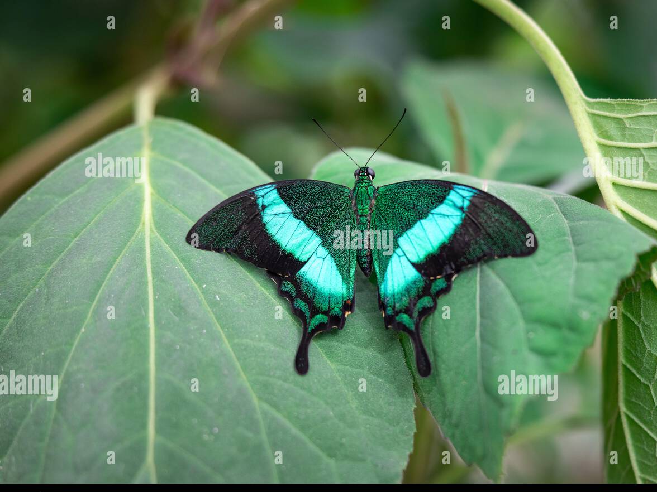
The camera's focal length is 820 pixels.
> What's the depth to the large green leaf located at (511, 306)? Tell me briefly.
That's 8 inches.
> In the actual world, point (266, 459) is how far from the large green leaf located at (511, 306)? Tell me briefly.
That's roughly 3 inches.
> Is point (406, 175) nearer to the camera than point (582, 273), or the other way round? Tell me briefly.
The closer one is point (582, 273).
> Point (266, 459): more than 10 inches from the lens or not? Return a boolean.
False
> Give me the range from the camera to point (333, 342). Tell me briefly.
8 inches or so.
